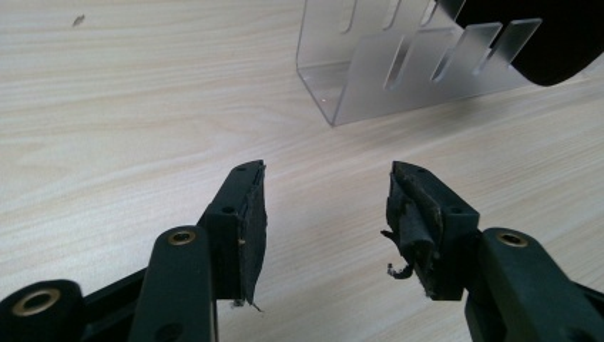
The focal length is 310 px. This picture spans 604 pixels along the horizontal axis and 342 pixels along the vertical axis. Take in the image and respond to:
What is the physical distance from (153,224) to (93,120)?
82 millimetres

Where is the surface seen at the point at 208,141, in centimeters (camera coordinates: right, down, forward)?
(-5.6, -1.7, 18.7)

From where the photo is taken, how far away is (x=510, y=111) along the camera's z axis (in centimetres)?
25.5

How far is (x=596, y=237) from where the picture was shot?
7.64 inches

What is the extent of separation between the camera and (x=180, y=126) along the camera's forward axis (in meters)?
0.19

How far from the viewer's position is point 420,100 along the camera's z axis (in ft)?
0.74

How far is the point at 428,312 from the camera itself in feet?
0.49

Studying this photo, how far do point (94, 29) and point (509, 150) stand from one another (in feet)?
1.07

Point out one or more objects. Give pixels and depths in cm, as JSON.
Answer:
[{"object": "rack", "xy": [399, 70], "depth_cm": 19.4}]

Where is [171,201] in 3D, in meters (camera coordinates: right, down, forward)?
(-0.067, 0.016, 0.161)

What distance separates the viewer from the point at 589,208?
0.680 ft

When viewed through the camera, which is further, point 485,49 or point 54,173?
point 485,49

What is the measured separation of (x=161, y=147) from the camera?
0.588 ft

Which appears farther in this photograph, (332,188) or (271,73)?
(271,73)

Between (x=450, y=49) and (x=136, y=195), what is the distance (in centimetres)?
20.2

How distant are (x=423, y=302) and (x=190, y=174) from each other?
0.457 feet

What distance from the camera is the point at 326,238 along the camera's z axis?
0.535ft

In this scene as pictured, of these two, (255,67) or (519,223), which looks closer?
(519,223)
